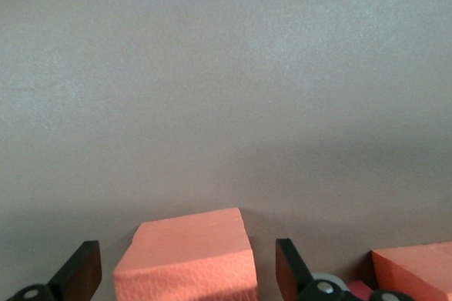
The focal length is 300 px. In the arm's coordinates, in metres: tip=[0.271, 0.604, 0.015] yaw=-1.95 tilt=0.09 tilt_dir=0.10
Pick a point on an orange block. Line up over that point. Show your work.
Orange block: pixel (187, 267)
Spot straight below the gripper: (189, 244)
Gap right in the image ≈ 0.004 m
Gap up in the image ≈ 0.008 m, ignoring height (the point only appears below the landing spot because of the viewpoint)
Image right, in the arm's axes = (cos(yaw), sin(yaw)) = (cos(-1.95), sin(-1.95)) = (-0.370, -0.929)
Image up, in the arm's axes = (-sin(yaw), cos(yaw)) = (0.929, -0.370)
Move = gap right · image right + gap up · image up = 0.004 · (-0.370, -0.929) + 0.008 · (0.929, -0.370) = (0.006, -0.007) m
Goal = tip + move = (0.271, 0.604) + (0.006, -0.007) = (0.277, 0.597) m
Distance to move = √(0.006² + (-0.007)²) = 0.009 m
Lined up before moving (within 0.02 m)? 0.009 < 0.02, so yes
